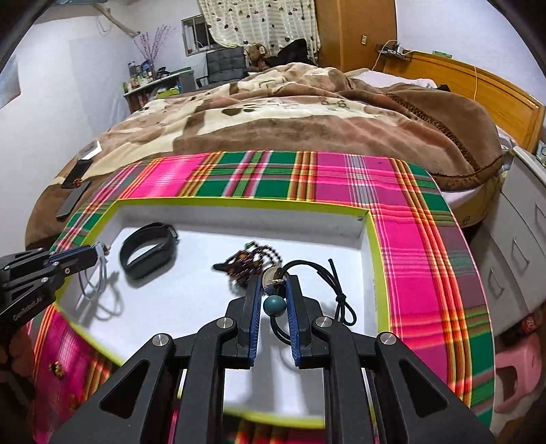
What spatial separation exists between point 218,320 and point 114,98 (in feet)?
8.323

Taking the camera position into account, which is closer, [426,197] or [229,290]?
[229,290]

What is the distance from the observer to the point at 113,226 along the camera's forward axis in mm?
207

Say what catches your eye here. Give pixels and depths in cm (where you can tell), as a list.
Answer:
- black cord necklace (335, 290)
- black wristband (148, 251)
- teal bead (274, 303): 11.6 cm

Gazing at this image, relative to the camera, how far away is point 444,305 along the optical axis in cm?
12.1

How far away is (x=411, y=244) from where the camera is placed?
0.552ft

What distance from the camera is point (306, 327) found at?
77mm

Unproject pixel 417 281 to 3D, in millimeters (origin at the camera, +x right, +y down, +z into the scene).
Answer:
(123, 44, 142)

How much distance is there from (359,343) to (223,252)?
13.7cm

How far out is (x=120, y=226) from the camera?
0.217 m

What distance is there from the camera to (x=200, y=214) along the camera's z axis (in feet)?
0.641

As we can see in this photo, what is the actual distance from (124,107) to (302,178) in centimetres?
252.2

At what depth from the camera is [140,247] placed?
7.54 inches

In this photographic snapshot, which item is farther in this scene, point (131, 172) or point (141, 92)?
point (141, 92)

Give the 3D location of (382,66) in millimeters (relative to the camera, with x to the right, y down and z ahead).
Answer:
(953, -1406, 1205)

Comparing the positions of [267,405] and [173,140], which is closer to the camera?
[267,405]

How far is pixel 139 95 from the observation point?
1702 millimetres

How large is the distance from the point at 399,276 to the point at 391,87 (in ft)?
3.321
